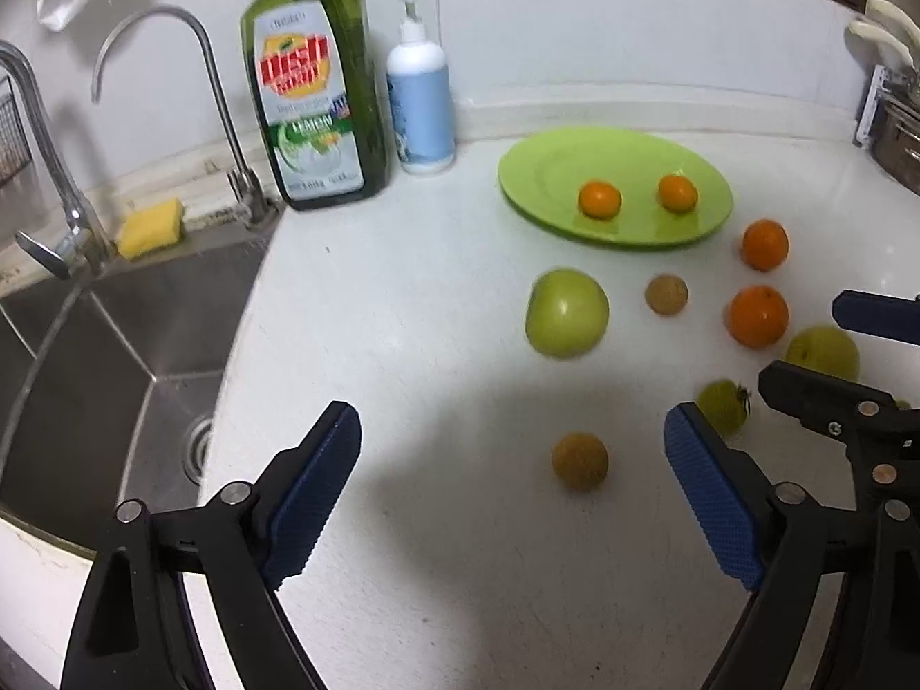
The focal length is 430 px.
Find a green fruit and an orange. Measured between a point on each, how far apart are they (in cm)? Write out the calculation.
Green fruit: pixel (569, 303), depth ≈ 22.0 cm
Orange: pixel (757, 316), depth ≈ 23.0 cm
Difference in the image plane ≈ 12.1 cm
Depth difference = 23.0 - 22.0 = 1.0 cm
Total distance = sqrt(difference in the image plane^2 + depth difference^2) = sqrt(12.1^2 + 1.0^2) = 12.1 cm
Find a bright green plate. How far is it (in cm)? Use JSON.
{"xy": [542, 175], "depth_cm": 39.4}
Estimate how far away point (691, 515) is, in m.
0.172
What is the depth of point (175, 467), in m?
0.383
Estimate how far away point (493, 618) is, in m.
0.141
